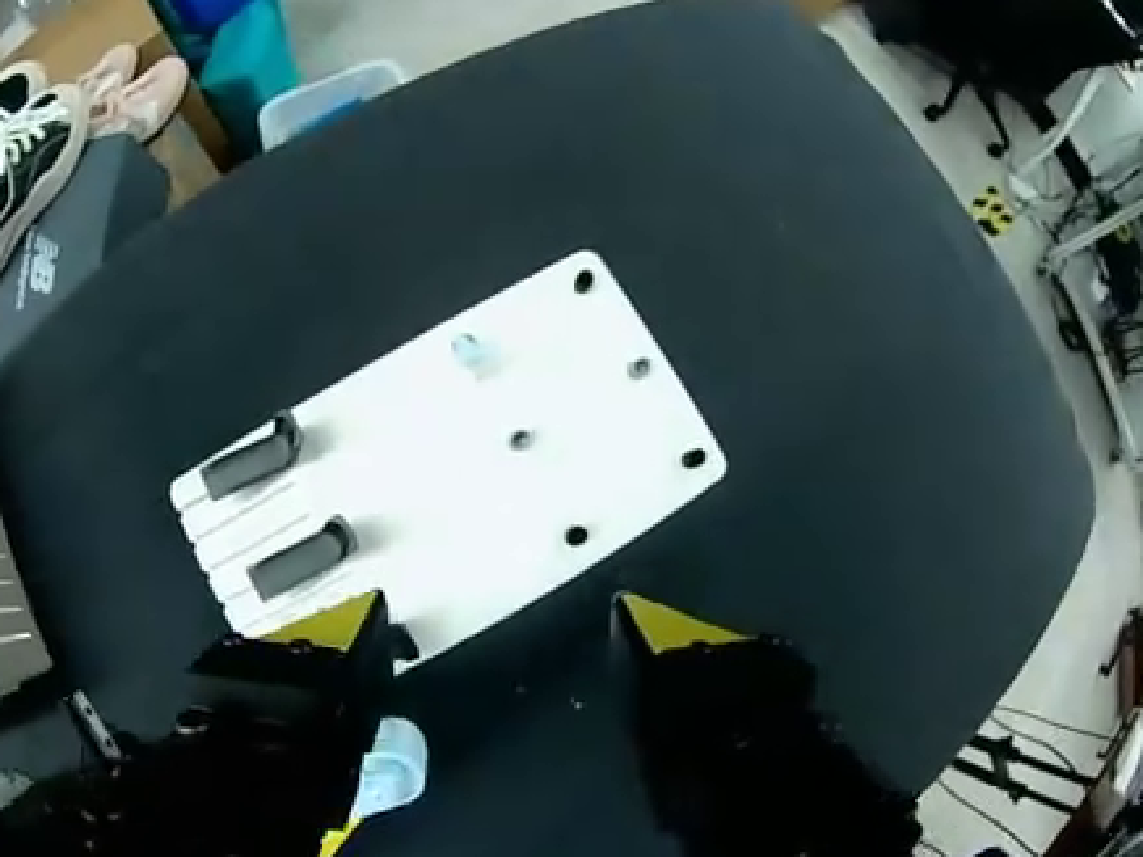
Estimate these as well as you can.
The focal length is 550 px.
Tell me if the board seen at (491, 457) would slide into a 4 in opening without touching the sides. no
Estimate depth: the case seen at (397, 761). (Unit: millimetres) approximately 144 mm
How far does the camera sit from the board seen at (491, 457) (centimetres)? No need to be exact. approximately 30 cm
